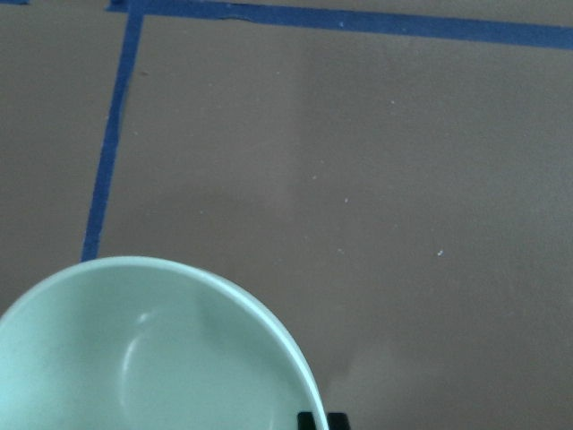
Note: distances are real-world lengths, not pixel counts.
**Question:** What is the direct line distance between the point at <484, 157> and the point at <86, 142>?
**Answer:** 0.206 metres.

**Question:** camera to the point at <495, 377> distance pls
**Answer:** 0.182 metres.

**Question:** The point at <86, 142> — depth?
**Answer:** 0.230 metres.

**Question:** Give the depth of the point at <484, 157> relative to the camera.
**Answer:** 0.188 metres.

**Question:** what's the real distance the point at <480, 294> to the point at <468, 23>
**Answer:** 0.125 metres.

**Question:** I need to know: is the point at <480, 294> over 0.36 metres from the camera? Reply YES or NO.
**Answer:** NO.

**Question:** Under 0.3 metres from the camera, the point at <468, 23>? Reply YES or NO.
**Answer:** YES.

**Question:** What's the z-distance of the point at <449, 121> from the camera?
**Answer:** 0.192 metres.

